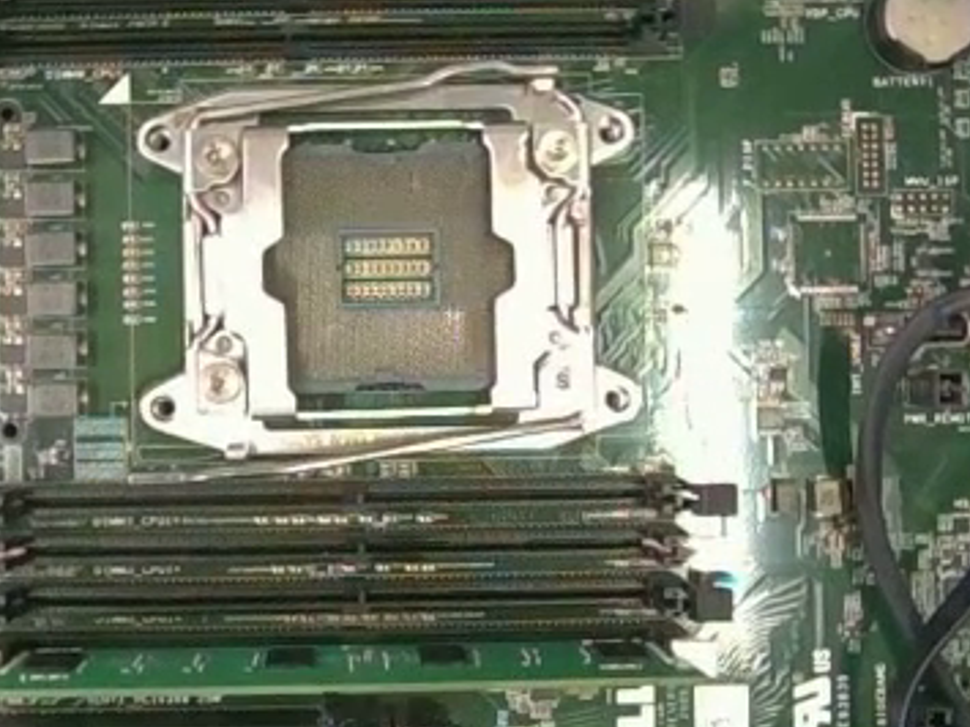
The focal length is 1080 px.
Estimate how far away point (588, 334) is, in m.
0.222
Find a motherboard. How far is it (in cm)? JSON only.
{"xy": [269, 312], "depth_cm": 21.8}
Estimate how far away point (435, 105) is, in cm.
22.3
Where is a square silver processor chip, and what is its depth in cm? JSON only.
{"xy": [389, 263], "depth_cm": 22.3}
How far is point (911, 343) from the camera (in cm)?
20.9
